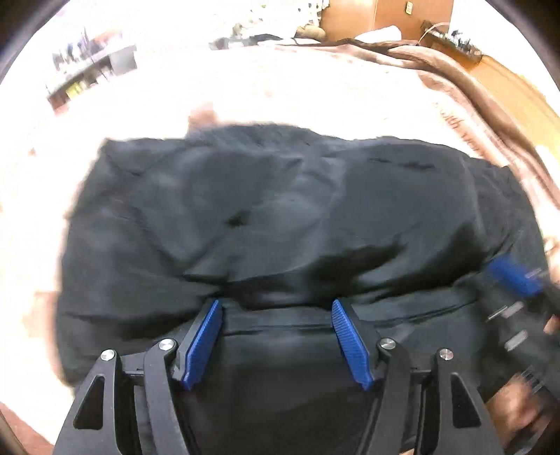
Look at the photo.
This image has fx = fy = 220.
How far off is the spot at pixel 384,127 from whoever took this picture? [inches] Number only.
12.5
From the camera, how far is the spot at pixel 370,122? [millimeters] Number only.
323
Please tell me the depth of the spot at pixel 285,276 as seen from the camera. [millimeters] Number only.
110
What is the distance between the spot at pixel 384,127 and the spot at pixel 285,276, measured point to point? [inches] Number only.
14.4
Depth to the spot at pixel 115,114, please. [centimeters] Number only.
36.6
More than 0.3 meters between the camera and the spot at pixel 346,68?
Yes
